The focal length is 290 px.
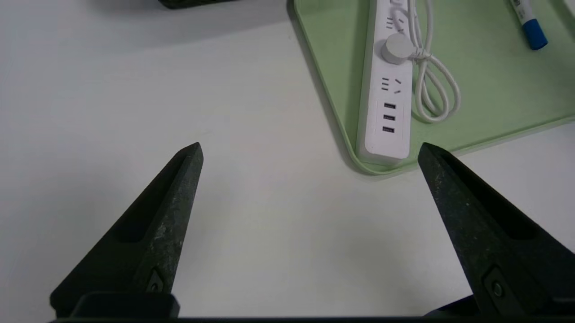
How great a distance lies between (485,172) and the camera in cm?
33.6

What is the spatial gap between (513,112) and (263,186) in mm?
325

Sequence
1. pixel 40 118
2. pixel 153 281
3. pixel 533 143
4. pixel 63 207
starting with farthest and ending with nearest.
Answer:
1. pixel 533 143
2. pixel 40 118
3. pixel 63 207
4. pixel 153 281

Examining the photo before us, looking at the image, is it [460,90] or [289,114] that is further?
[460,90]

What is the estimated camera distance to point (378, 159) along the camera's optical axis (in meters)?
0.307

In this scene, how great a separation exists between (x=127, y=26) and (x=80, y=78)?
84mm

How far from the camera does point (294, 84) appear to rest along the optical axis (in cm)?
34.8

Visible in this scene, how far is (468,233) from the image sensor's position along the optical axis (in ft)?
0.291

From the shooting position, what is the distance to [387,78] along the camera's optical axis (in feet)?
1.058

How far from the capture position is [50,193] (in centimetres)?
28.9

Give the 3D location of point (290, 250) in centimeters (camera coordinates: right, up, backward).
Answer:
(0.6, -9.3, -29.4)

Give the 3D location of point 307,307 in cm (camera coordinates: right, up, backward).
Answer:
(2.2, -14.4, -28.1)

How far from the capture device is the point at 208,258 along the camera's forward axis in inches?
11.24

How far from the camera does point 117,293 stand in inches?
2.39

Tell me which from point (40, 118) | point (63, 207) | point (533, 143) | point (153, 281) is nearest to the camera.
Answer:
point (153, 281)

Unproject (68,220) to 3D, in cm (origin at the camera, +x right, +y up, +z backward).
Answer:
(-21.4, -6.0, -28.4)

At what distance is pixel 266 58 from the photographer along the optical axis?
355 millimetres

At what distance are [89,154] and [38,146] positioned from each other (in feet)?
0.173

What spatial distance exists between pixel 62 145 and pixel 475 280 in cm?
36.8

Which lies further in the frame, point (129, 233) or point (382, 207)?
point (382, 207)

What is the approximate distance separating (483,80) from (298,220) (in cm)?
29.8

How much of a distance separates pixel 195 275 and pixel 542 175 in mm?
409

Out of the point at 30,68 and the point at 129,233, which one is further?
the point at 30,68
